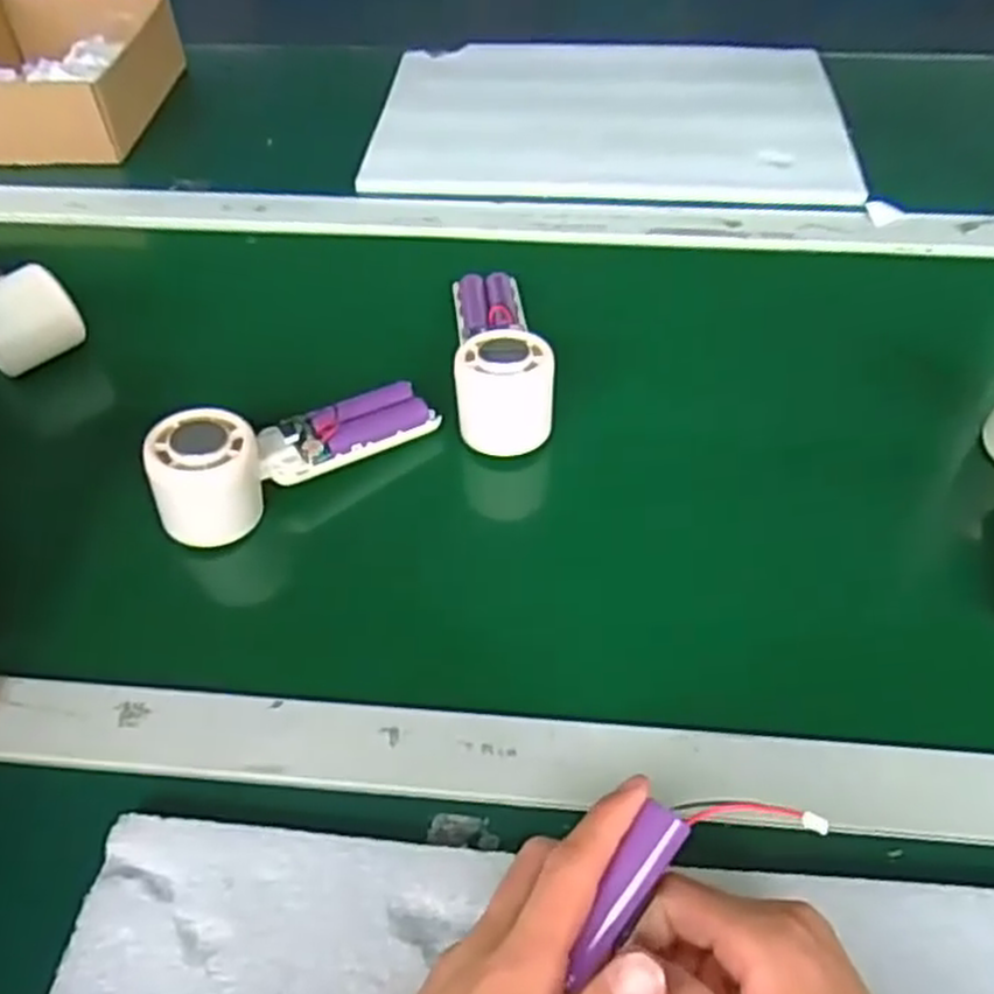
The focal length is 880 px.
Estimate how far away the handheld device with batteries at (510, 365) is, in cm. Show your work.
Opposite edges: (503, 273), (505, 457)
True span: about 11.6 cm
Apparent span = sqrt((505 - 503)^2 + (457 - 273)^2) = 184 px
Distance = focal length * true span / apparent span = 880 * 11.6 / 184 = 55.5 cm
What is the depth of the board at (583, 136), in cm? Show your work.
Opposite edges: (372, 136), (853, 145)
True span: about 43.2 cm
Apparent span = sqrt((853 - 372)^2 + (145 - 136)^2) = 481 px
Distance = focal length * true span / apparent span = 880 * 43.2 / 481 = 79.0 cm
